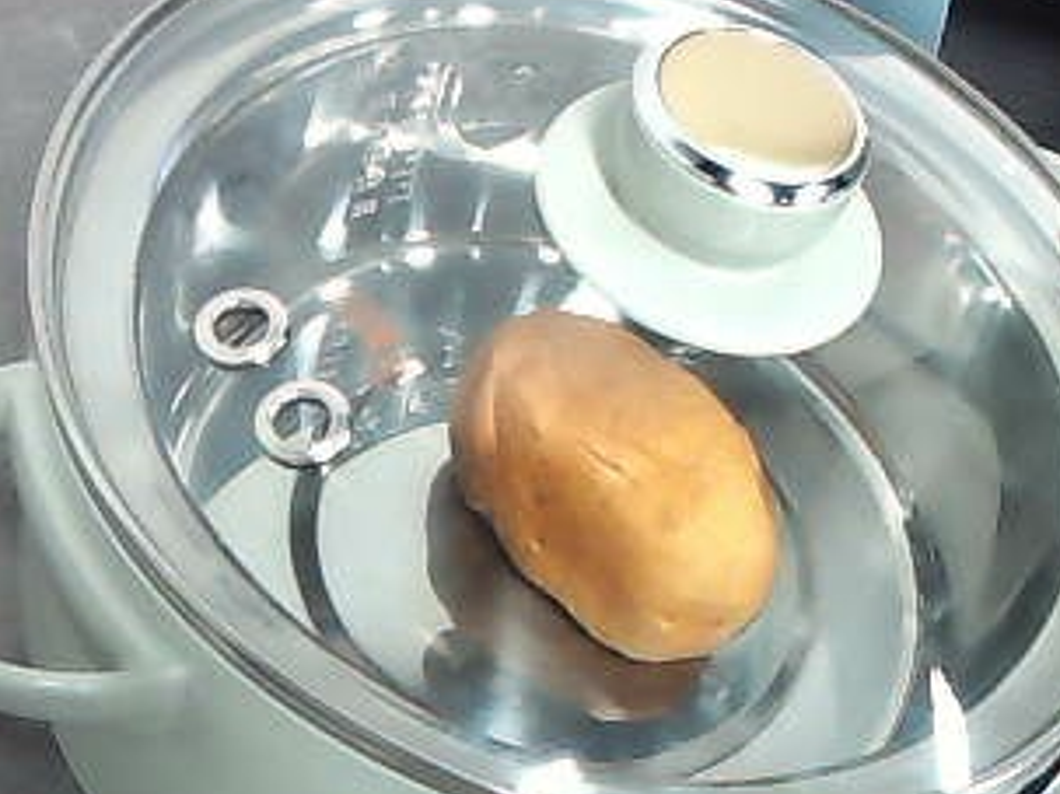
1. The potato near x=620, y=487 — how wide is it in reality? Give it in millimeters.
62 mm.
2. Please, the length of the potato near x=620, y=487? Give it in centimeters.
8.8 cm.
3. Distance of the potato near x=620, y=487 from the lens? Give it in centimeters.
35.8 cm.
